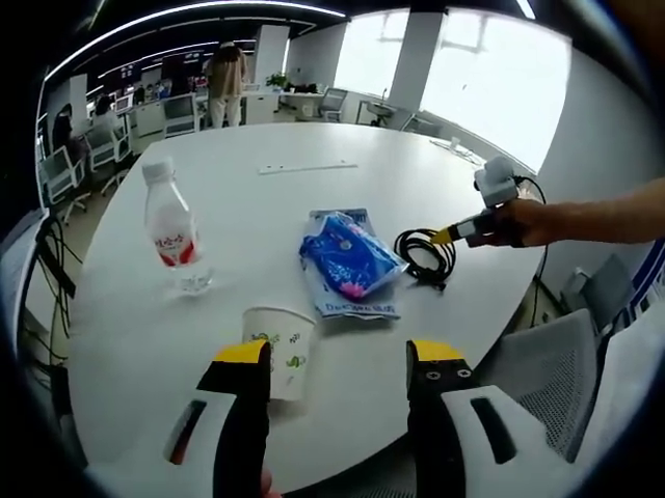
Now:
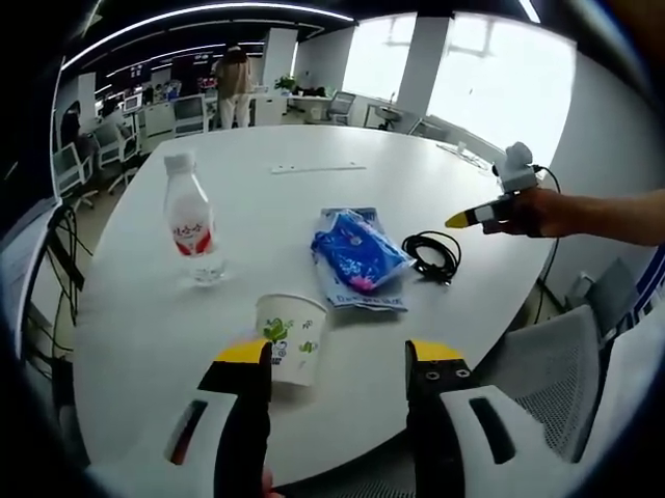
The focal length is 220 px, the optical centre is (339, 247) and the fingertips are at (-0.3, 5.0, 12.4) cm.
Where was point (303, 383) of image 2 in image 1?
[292, 398]
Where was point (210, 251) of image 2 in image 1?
[195, 261]
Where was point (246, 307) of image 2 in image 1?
[233, 317]
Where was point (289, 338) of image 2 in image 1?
[276, 354]
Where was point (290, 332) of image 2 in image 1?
[276, 347]
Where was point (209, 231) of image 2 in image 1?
[192, 242]
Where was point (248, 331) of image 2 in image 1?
[236, 342]
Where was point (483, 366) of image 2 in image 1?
[480, 370]
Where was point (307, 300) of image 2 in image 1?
[293, 313]
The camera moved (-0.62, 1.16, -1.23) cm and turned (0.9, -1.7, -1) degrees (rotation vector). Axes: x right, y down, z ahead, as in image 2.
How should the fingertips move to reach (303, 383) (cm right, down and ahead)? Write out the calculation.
Same point in image 1: (292, 398)
Lens distortion: too large to triangulate
Depth ≈ 15.6 cm
Right of the camera ≈ -2.9 cm
Down from the camera ≈ 11.3 cm
Offset = (right, down, depth) − fingertips = (-2.9, 11.3, 15.6) − (-0.3, 5.0, 12.4) = (-2.6, 6.3, 3.2) cm
Between the fingers? no
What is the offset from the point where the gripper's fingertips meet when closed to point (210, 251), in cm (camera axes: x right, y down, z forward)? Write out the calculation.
Same point in image 1: (195, 261)
Lens distortion: too large to triangulate
Depth ≈ 21.9 cm
Right of the camera ≈ -14.6 cm
Down from the camera ≈ 0.4 cm
Offset = (right, down, depth) − fingertips = (-14.6, 0.4, 21.9) − (-0.3, 5.0, 12.4) = (-14.3, -4.6, 9.5) cm
Between the fingers? no
